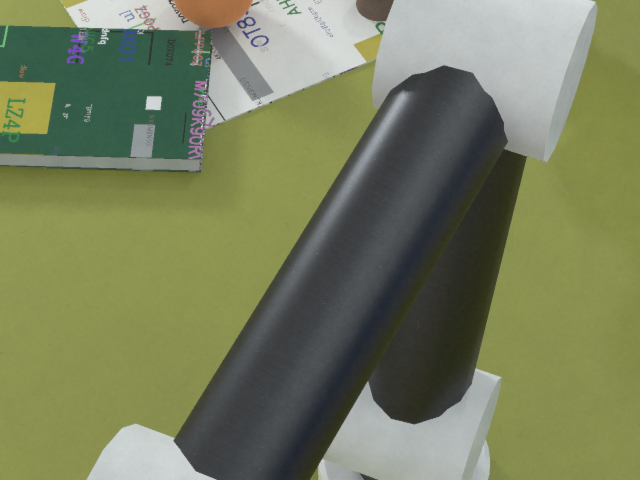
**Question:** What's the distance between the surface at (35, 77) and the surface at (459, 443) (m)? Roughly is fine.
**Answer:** Around 0.6 m.

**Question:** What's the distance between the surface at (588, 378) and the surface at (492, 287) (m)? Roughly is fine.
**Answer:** Around 0.3 m.

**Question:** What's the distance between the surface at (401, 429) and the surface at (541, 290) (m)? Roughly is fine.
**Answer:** Around 0.3 m.

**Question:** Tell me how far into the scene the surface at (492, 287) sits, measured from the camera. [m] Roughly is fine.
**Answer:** Around 1.0 m.

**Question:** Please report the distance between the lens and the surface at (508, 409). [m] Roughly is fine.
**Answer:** Around 1.3 m.

